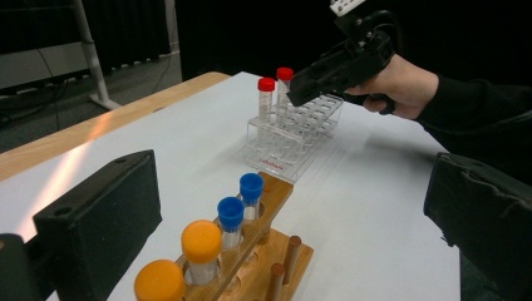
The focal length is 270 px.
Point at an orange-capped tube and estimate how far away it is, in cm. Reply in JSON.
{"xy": [159, 280], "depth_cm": 12.3}
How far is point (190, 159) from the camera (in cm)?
39.5
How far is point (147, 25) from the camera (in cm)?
231.8
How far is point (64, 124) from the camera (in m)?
1.54
